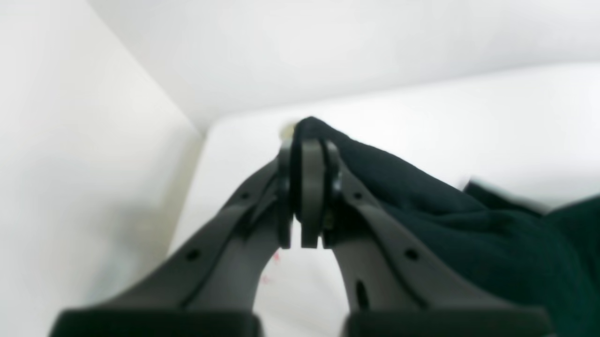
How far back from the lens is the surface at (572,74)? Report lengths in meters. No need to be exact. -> Close to 0.46 m.
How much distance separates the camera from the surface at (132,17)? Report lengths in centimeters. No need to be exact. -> I'd say 55 cm.
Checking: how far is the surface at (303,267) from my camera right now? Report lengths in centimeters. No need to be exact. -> The surface at (303,267) sits about 41 cm away.
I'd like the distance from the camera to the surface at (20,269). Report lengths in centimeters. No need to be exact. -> The camera is 43 cm from the surface at (20,269).
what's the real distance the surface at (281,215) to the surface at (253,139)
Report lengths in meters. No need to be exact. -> roughly 0.53 m
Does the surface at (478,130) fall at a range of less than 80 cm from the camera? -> yes
